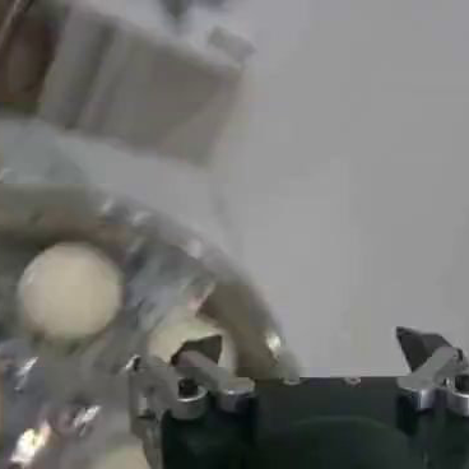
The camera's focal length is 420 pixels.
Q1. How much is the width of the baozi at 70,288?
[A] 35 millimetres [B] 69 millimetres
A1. [B]

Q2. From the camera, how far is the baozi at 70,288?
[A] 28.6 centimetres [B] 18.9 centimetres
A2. [A]

